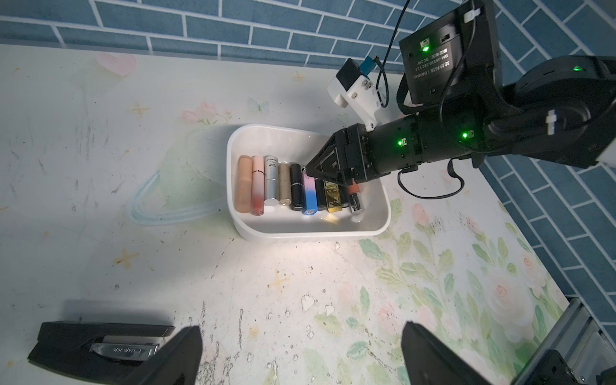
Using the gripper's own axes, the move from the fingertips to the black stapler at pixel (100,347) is 18.7 cm to the left, 11.2 cm down and 6.1 cm forward.
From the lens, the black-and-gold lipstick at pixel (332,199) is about 34.3 cm away.
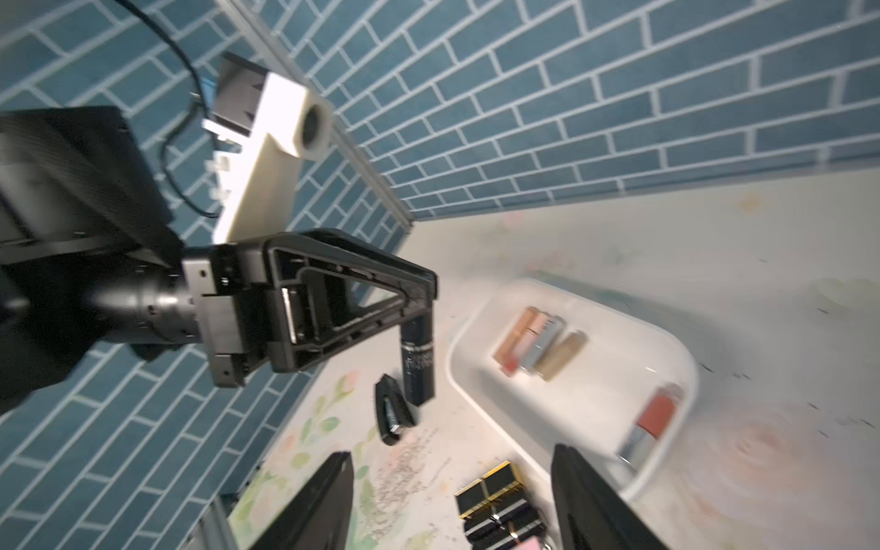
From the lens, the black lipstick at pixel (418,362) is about 19.0 cm away.
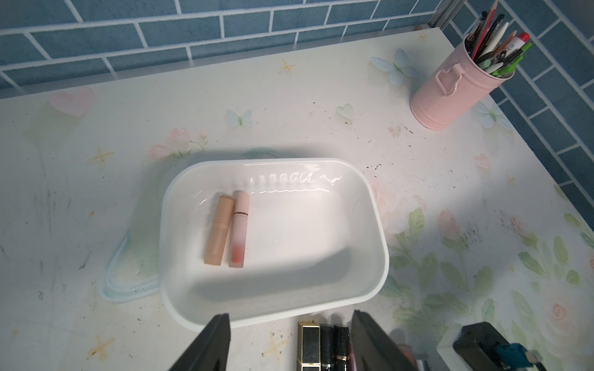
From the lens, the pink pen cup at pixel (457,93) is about 34.7 cm away.
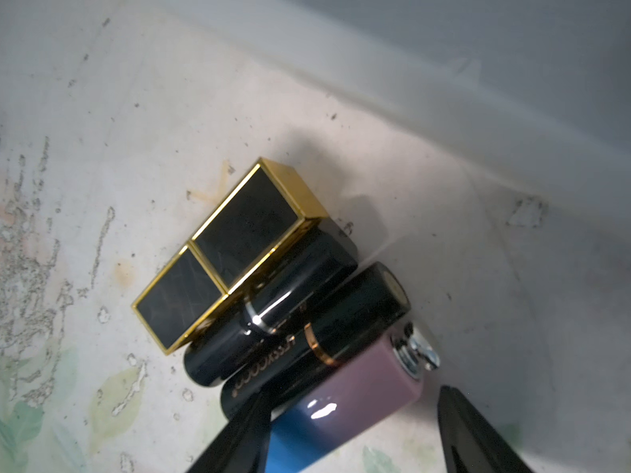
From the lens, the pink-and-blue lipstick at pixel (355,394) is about 9.0 cm away.
